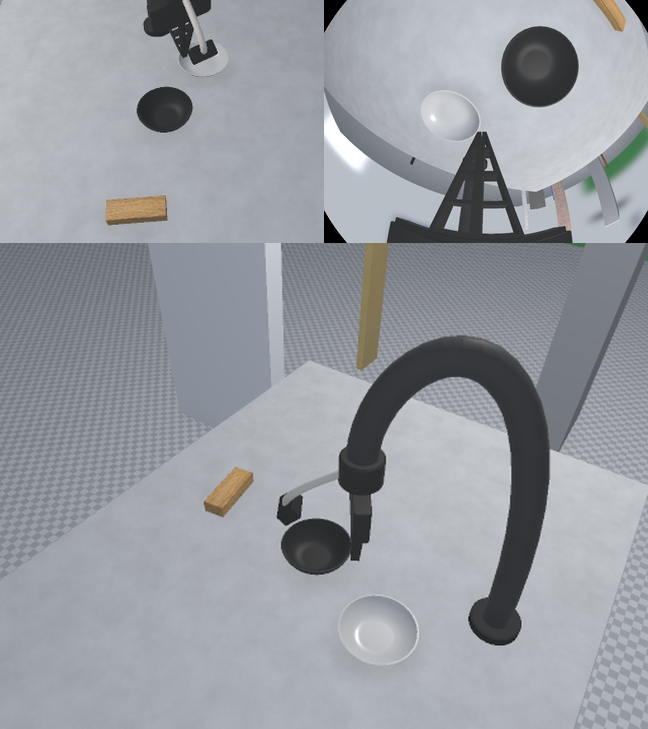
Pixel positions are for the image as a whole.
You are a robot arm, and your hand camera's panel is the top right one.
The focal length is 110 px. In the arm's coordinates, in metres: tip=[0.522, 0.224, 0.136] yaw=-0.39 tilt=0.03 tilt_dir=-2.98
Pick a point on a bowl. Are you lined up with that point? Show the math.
Bowl: pixel (450, 115)
Where the gripper would land: (486, 94)
Gap right in the picture ~ -0.087 m
Gap up in the picture ~ -0.051 m
Picture right, in the arm's axes = (cos(yaw), sin(yaw)) = (cos(-0.39), sin(-0.39)) = (0.925, -0.380)
Picture up, in the arm's axes = (-sin(yaw), cos(yaw)) = (0.380, 0.925)
Move = gap right * picture right + gap up * picture up = -0.087 * (0.925, -0.380) + (-0.051) * (0.380, 0.925) = (-0.100, -0.014) m
New position = tip + move = (0.522, 0.224) + (-0.100, -0.014) = (0.422, 0.210) m
Distance to move = sqrt((-0.100)**2 + (-0.014)**2) = 0.101 m
Lined up (within 0.02 m)? 0.101 >= 0.02, so no
